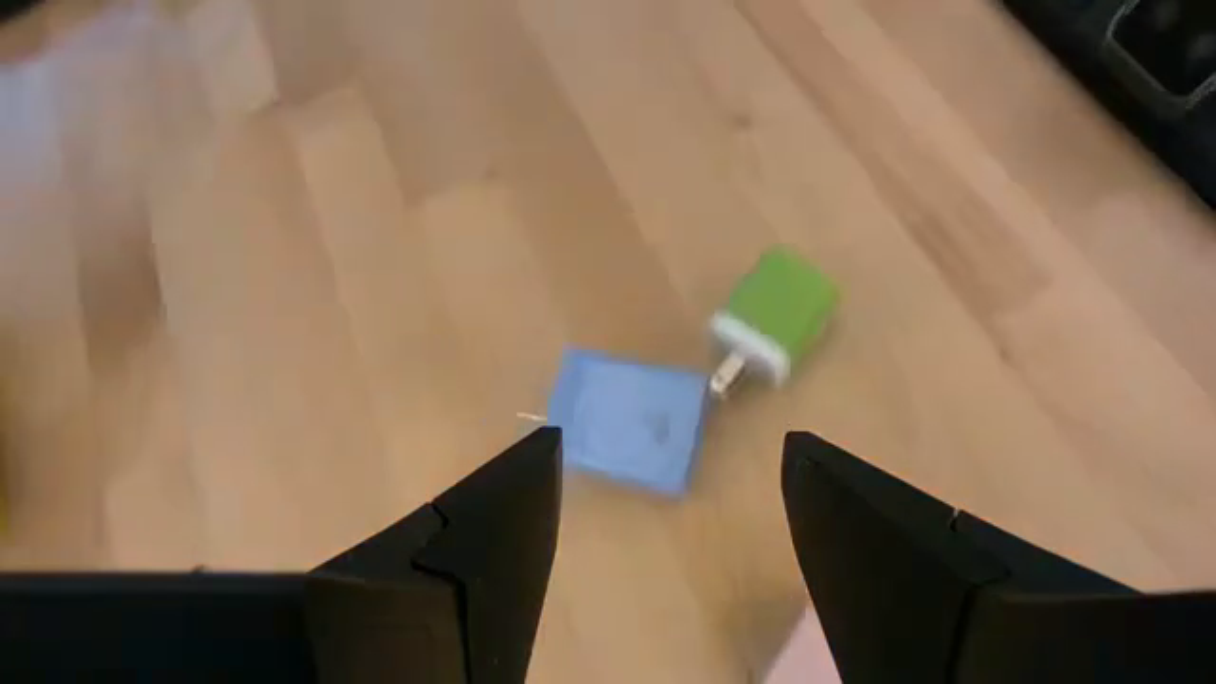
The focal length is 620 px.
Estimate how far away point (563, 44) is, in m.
0.317
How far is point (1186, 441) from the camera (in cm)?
20.8
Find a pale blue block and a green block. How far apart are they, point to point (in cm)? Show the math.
Pale blue block: pixel (627, 407), depth: about 22.4 cm
Green block: pixel (770, 322), depth: about 21.6 cm
Difference in the image plane: about 5.9 cm
Depth difference = 22.4 - 21.6 = 0.8 cm
Straight-line distance = sqrt(difference in the image plane^2 + depth difference^2) = sqrt(5.9^2 + 0.8^2) = 6.0 cm
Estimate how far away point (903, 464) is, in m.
0.223
